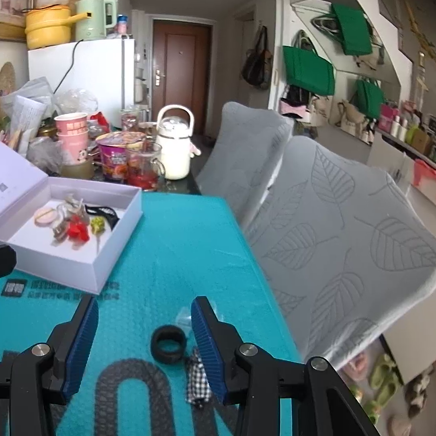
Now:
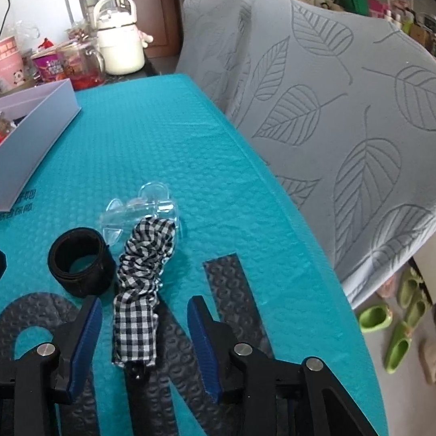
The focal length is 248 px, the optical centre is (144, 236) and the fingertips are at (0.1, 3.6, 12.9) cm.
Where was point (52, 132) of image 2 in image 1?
[127, 234]
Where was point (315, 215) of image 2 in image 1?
[297, 321]
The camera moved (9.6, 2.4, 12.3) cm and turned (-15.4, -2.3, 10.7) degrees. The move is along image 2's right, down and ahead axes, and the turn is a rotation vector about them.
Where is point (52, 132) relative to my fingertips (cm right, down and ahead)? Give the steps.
Match in image 1: (127, 234)
Lens distortion: too large to triangulate
Estimated depth ≈ 28.6 cm
Right of the camera ≈ -11.9 cm
Down from the camera ≈ -13.6 cm
Offset = (right, down, depth) − fingertips = (-11.9, -13.6, 28.6) − (0.1, 3.6, 12.9) = (-12.0, -17.2, 15.7) cm
If I closed now, would that point be between the fingertips? no
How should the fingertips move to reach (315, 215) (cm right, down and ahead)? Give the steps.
Match in image 1: (297, 321)
Lens distortion: too large to triangulate
Estimated depth ≈ 26.4 cm
Right of the camera ≈ 22.0 cm
Down from the camera ≈ -2.8 cm
Offset = (right, down, depth) − fingertips = (22.0, -2.8, 26.4) − (0.1, 3.6, 12.9) = (21.9, -6.4, 13.5) cm
If I closed now, would that point be between the fingertips? no
